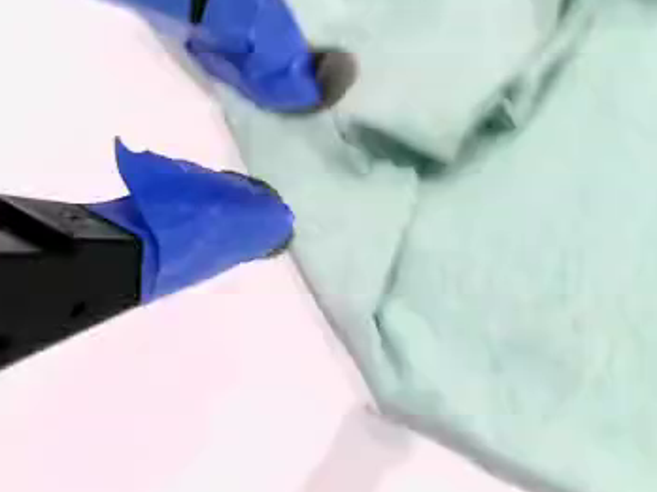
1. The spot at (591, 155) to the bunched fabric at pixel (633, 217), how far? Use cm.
2.8
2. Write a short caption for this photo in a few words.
Blue-tipped gripper over pale green cloth
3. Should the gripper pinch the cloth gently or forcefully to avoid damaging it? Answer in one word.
Gently
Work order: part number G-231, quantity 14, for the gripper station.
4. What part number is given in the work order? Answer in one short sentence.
The part number is G-231.
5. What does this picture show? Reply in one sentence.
A robot gripper with blue-covered fingertips is at the edge of a wrinkled pale green cloth lying on a white surface.
